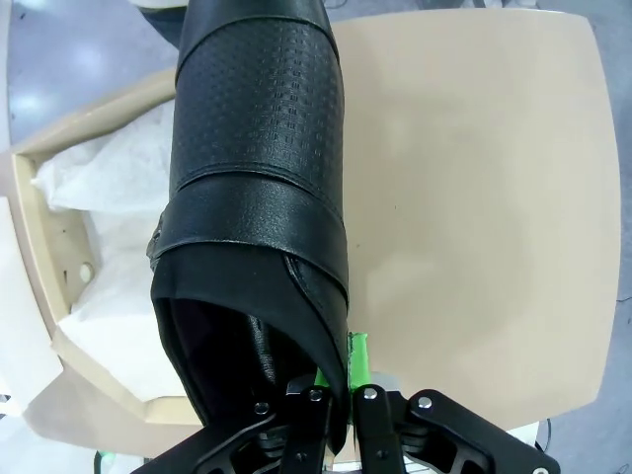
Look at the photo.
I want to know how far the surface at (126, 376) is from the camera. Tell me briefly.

About 419 millimetres.

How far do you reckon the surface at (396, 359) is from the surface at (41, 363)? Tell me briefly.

roughly 574 millimetres

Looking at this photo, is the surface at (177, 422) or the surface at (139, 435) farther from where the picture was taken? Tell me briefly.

It would be the surface at (139, 435).

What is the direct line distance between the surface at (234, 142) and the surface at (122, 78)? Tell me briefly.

Approximately 1592 millimetres.

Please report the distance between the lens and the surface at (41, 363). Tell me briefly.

Around 458 millimetres.

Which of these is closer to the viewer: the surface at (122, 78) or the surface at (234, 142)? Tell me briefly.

Looks like the surface at (234, 142).

